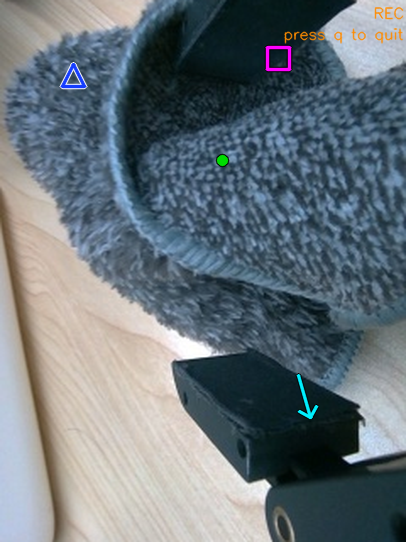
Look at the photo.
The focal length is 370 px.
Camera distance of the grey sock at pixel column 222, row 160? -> 2.9 inches
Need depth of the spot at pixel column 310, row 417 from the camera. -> 2.8 inches
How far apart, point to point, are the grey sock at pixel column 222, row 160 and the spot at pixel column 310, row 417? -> 2.1 inches
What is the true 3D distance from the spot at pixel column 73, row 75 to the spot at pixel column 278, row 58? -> 2.1 inches
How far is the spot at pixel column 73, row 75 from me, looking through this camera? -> 3.7 inches
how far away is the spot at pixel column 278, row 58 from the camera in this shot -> 3.5 inches
